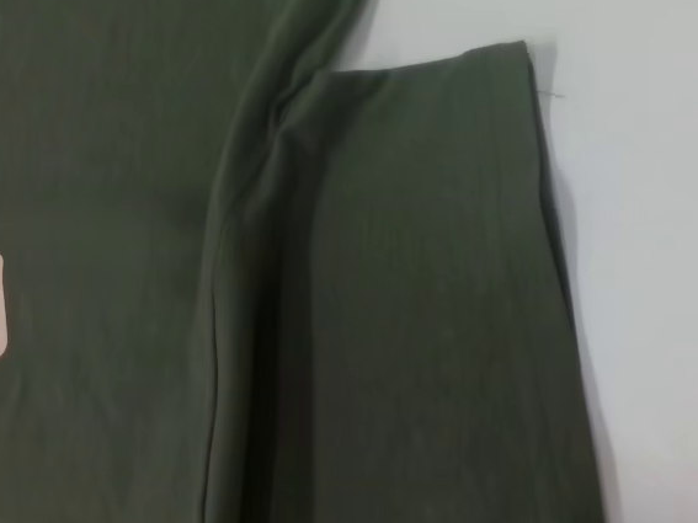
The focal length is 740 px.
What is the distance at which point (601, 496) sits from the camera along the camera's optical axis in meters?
0.210

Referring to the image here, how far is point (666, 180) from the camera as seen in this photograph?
0.221m

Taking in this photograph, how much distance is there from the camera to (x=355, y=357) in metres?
0.252

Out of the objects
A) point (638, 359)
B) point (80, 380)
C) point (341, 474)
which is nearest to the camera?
point (638, 359)

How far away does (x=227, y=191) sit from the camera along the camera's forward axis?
0.266 meters

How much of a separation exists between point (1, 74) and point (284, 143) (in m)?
0.183

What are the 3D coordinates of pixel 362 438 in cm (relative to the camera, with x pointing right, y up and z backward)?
(0.4, -5.8, -24.5)

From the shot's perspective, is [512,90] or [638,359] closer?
[638,359]

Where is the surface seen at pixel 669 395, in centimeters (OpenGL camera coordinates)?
(9.0, -3.8, -20.8)

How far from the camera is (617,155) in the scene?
22.9 centimetres

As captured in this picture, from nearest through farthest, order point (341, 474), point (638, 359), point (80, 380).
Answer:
point (638, 359)
point (341, 474)
point (80, 380)

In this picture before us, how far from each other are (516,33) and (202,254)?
140 millimetres

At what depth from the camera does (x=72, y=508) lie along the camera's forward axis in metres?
0.292

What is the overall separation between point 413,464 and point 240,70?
0.555 feet

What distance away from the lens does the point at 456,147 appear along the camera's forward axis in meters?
0.252

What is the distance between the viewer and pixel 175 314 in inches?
11.36

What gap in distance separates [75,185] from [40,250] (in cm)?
3.2

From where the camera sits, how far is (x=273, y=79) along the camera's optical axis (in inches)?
10.90

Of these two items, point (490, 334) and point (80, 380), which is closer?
point (490, 334)

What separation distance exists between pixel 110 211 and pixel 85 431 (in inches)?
3.54

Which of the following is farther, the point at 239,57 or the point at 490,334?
the point at 239,57

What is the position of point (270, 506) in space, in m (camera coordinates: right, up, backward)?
(-0.027, -0.083, -0.254)

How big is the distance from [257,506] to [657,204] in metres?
0.162
